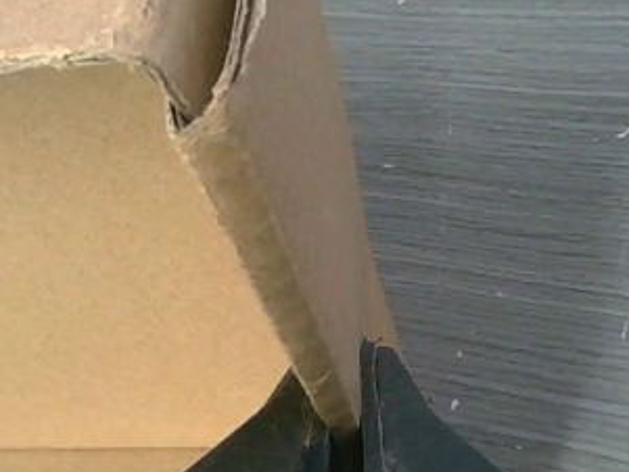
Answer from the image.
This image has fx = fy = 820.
Query: Is the spot at column 452, row 226 out past 600 millimetres from the camera?
Result: No
Query: Given the spot at column 90, row 24 and the spot at column 563, row 312, return the one closer to the camera. Answer in a sentence.
Result: Comparing the spot at column 90, row 24 and the spot at column 563, row 312, the smaller distance from the camera belongs to the spot at column 90, row 24.
Query: Quick one: depth of the spot at column 611, row 55? Answer in a sentence.
Result: From the viewpoint of this photo, the spot at column 611, row 55 is 276 millimetres away.
Query: The spot at column 166, row 458 or the spot at column 53, row 222, farther from camera? Answer in a sentence.
Result: In this photo, of the spot at column 166, row 458 and the spot at column 53, row 222, the more distant one is the spot at column 166, row 458.
Query: How far into the scene is the spot at column 416, row 351, counting from the camera? Answer in a sentence.
Result: The camera sees the spot at column 416, row 351 at a depth of 292 millimetres.
